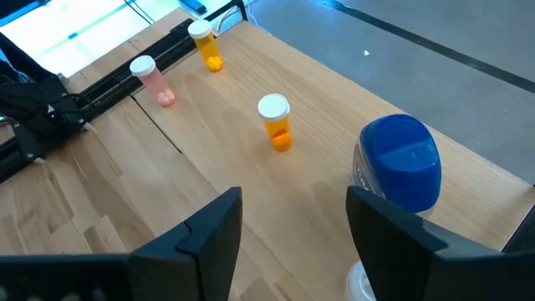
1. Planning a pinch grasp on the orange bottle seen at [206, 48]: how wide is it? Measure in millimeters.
It measures about 24 mm.
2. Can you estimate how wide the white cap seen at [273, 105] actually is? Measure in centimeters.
Around 2.7 cm across.
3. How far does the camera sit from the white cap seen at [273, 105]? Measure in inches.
It's 9.1 in away.
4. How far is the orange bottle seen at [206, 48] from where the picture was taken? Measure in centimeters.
32.5 cm.
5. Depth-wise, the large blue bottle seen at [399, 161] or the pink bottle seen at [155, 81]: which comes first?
I'd say the large blue bottle.
